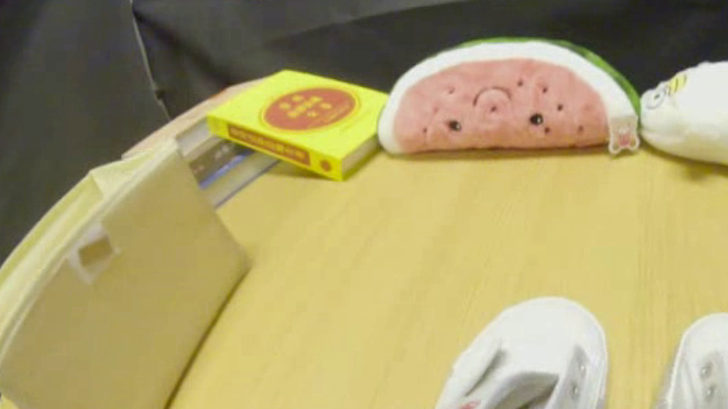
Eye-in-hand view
> I'd like the distance from the camera to the spot at column 321, row 244. Report lengths in mm.
I'd estimate 444 mm.
> Could you check which is nearer to the camera, the spot at column 491, row 127 or the spot at column 186, row 316?
Looks like the spot at column 186, row 316.
> What's the distance to the spot at column 322, row 154 from the camera position in mm?
I'd say 556 mm.
> the spot at column 490, row 307 vs the spot at column 281, row 209, which is further away
The spot at column 281, row 209 is deeper.
> The spot at column 522, row 186 — depth in mm?
About 428 mm from the camera.
